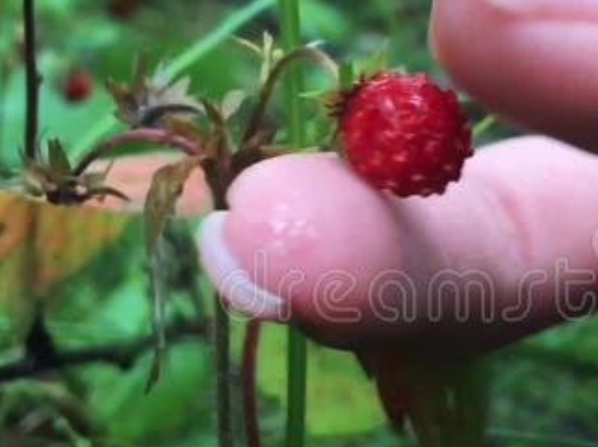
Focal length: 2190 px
dist the serrated leaf seen at (x=439, y=420) to the wild strawberry seen at (x=403, y=132)?
Options: 5.2 cm | 3.3 cm | 8.2 cm | 13.0 cm
Answer: 3.3 cm
Depth order question: does the wild strawberry seen at (x=403, y=132) come after the orange leaf seen at (x=23, y=247) going away from the camera?
Options: No | Yes
Answer: No
How far is the green leaf seen at (x=151, y=240) from me, looking through this camera?
Options: 9.4 cm | 26.2 cm | 15.7 cm
Answer: 15.7 cm
How far is the serrated leaf seen at (x=439, y=420) from me, looking through this camera?
Options: 4.8 cm | 9.3 cm | 18.0 cm | 2.5 cm
Answer: 18.0 cm
Which is at a greater distance from the camera, the spot at pixel (x=520, y=2) or the spot at pixel (x=552, y=199)?
Options: the spot at pixel (x=520, y=2) | the spot at pixel (x=552, y=199)
Answer: the spot at pixel (x=552, y=199)
Which one is more in the foreground, the spot at pixel (x=290, y=214) or the spot at pixel (x=181, y=395)?
Options: the spot at pixel (x=181, y=395) | the spot at pixel (x=290, y=214)
Answer: the spot at pixel (x=290, y=214)
how far apart the green leaf seen at (x=151, y=240) and the orange leaf seen at (x=23, y=247)
Options: 16.9 cm | 4.0 cm | 8.2 cm | 34.9 cm
Answer: 4.0 cm
